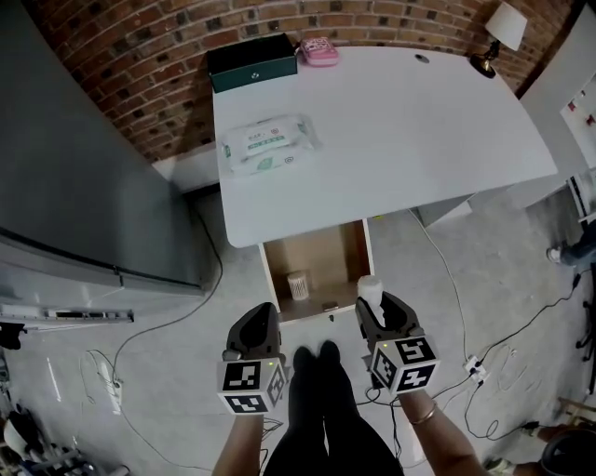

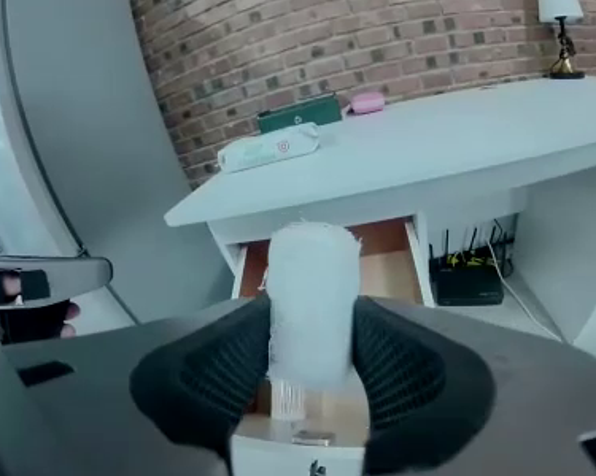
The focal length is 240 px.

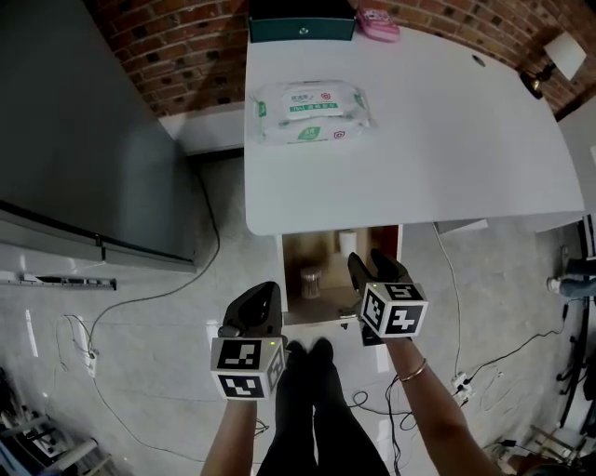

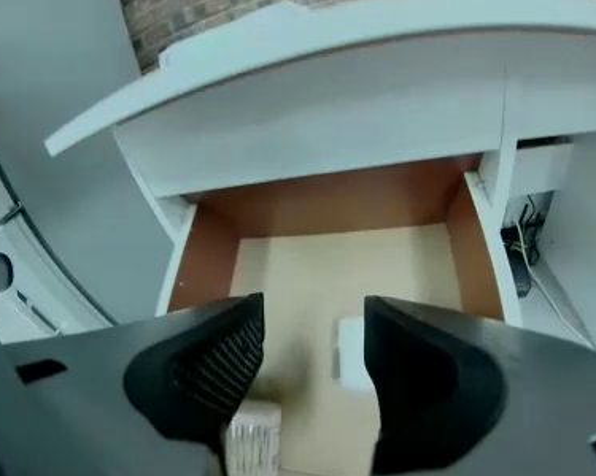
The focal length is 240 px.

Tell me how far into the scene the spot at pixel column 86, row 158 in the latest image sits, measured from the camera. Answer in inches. Approximately 18.5 inches.
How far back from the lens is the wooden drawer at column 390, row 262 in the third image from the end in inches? It's roughly 17.8 inches from the lens.
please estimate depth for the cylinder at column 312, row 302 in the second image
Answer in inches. Roughly 4.3 inches from the viewpoint.
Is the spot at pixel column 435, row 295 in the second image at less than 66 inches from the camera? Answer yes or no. yes
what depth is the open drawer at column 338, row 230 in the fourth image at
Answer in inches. 12.0 inches.
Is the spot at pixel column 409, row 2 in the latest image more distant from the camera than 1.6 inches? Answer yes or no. yes
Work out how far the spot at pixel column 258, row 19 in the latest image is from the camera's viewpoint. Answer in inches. Looks like 6.9 inches.
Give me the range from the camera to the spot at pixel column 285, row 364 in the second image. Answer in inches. Looks like 4.7 inches.
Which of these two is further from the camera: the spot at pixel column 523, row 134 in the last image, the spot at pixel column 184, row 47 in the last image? The farther one is the spot at pixel column 184, row 47 in the last image.
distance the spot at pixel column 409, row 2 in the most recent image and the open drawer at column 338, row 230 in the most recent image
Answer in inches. It's about 10.4 inches.
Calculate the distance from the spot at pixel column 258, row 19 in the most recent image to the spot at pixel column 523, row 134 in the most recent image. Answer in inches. Around 10.1 inches, point to point.
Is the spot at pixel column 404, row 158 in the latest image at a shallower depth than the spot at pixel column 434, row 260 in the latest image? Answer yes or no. yes
